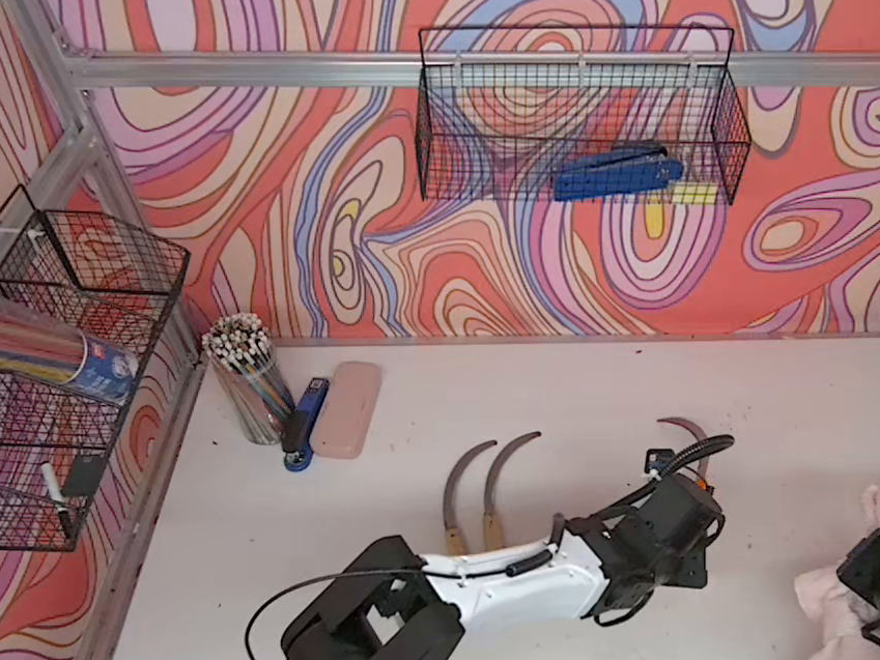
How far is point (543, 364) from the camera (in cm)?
122.0
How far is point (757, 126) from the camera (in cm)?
99.9
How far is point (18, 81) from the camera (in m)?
0.852
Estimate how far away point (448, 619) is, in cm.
50.4
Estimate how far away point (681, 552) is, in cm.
72.9
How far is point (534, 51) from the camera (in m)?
0.919
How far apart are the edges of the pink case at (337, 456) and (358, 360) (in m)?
0.182
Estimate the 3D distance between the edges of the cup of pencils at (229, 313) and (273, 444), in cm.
20.1
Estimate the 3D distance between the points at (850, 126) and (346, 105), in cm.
65.7
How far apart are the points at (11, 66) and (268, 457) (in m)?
0.548
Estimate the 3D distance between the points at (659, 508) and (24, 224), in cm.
72.2
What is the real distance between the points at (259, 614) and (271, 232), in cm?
74.6
